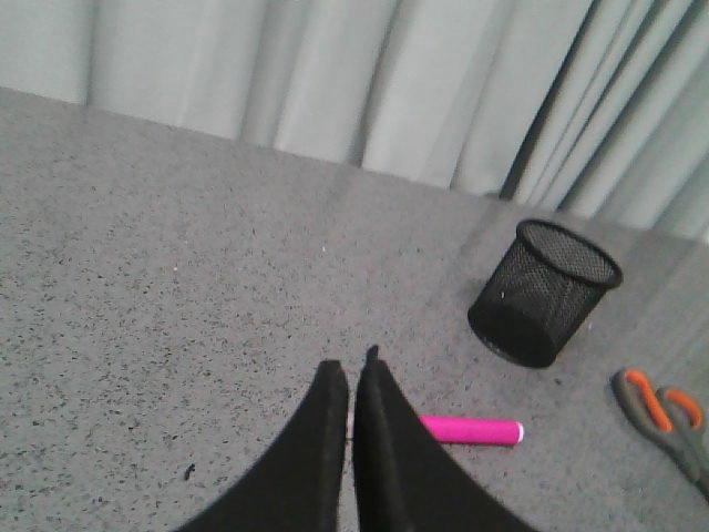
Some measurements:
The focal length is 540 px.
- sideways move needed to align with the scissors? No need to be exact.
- 257 millimetres to the right
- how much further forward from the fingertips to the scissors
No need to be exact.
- 267 millimetres
